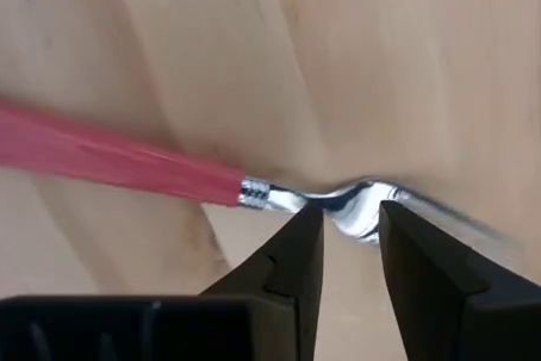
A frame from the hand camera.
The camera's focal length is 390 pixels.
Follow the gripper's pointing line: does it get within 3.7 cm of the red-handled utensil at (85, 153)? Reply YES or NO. NO
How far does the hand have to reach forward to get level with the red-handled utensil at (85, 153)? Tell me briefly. 0.9 cm more.
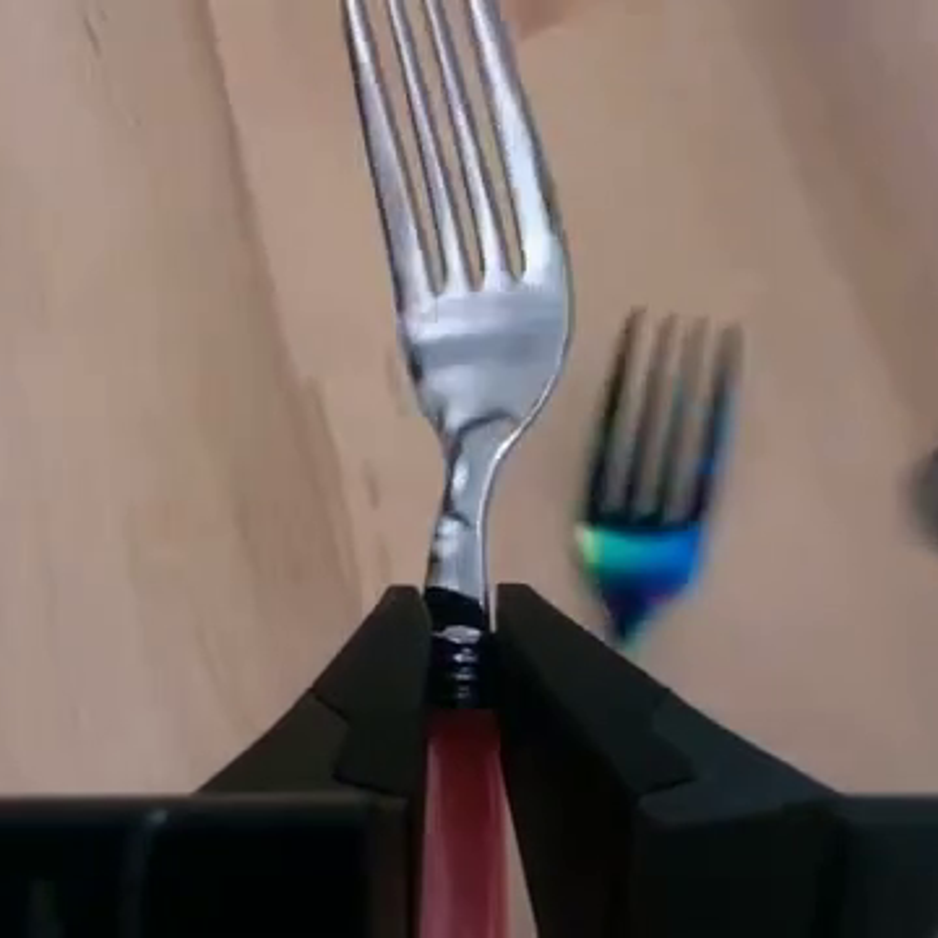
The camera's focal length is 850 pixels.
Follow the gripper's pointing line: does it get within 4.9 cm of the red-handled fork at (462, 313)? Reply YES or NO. YES
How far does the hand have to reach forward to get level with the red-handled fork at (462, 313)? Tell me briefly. 2.0 cm more.
